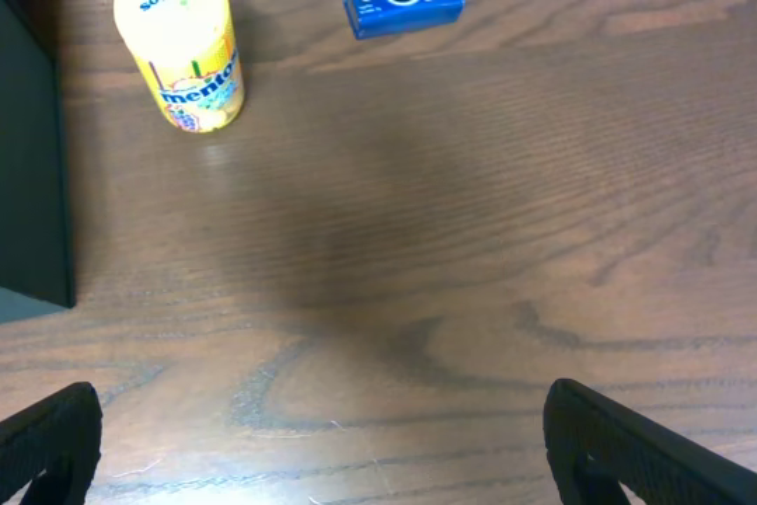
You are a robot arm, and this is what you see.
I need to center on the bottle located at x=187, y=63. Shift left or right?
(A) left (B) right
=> (A)
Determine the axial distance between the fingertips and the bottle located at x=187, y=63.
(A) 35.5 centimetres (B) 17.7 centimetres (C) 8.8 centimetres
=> (B)
